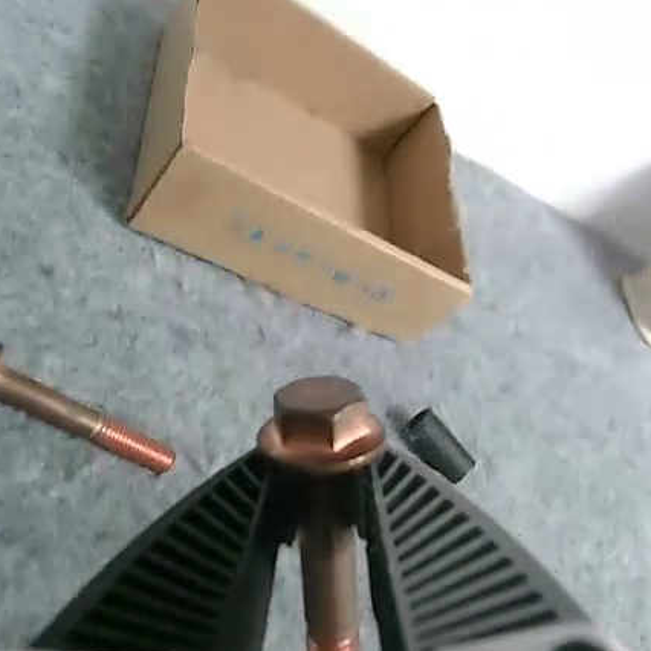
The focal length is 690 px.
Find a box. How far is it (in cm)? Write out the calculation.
Position in the image: (294, 168)
Edges: (153, 86), (457, 221)
Size in the image = √((457 − 153)² + (221 − 86)²) = 333 px
Physical size ≈ 16.3 cm
Distance from the camera = focal length × physical size / size in the image = 690 × 16.3 / 333 = 33.8 cm
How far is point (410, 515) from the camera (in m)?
0.103
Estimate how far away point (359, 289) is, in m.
0.313
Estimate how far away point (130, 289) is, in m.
0.269
